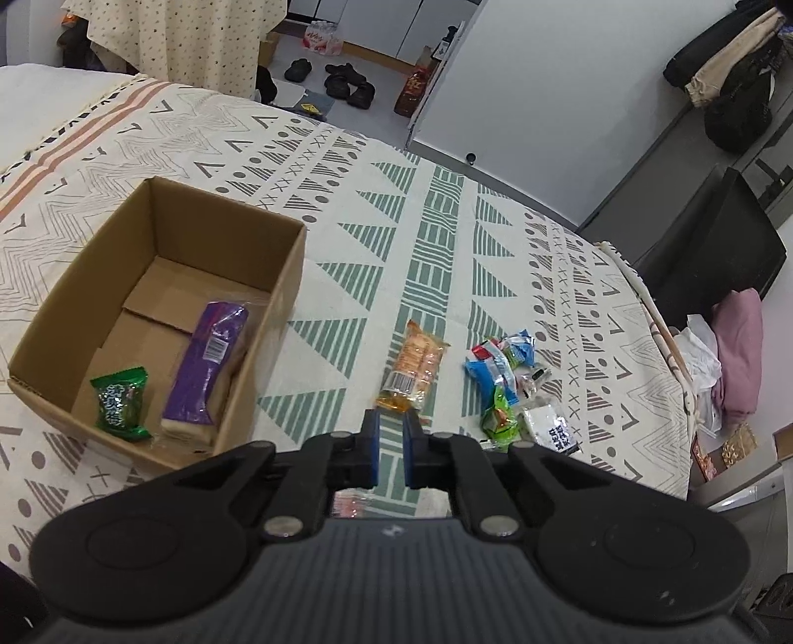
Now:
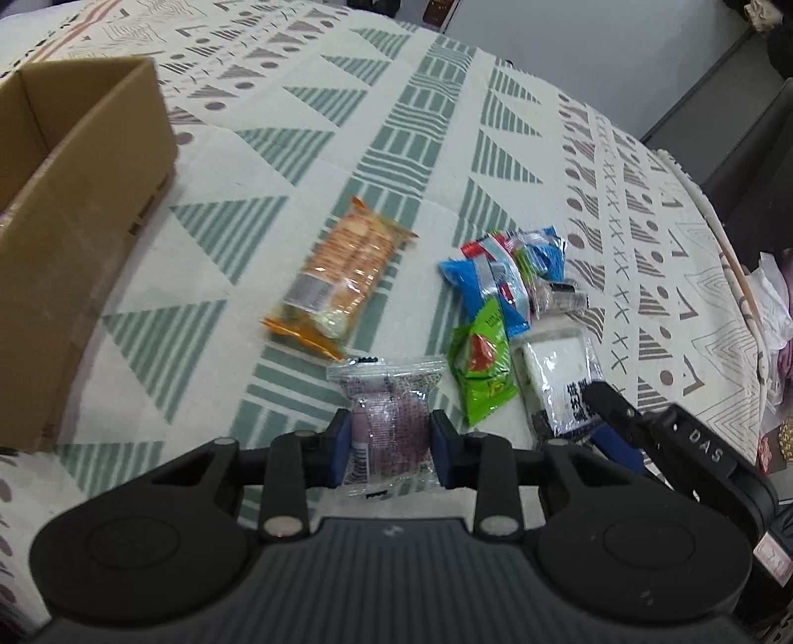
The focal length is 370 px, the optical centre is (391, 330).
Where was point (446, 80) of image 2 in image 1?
[446, 213]
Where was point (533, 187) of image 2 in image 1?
[511, 301]
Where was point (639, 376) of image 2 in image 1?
[589, 420]
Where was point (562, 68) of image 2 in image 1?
[519, 158]
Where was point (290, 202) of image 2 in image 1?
[368, 322]
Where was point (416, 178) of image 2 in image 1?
[440, 302]
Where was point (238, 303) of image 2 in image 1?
[352, 390]
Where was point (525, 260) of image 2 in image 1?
[511, 355]
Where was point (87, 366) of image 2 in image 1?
[248, 433]
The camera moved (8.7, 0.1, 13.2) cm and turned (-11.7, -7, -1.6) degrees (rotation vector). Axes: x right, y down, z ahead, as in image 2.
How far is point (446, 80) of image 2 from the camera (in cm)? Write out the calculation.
In image 1: (446, 213)
Lens distortion: too large to triangulate
Estimated depth ≈ 32.7 cm
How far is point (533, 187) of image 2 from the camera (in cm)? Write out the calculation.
In image 1: (511, 301)
Lens distortion: too large to triangulate
Estimated depth ≈ 28.9 cm
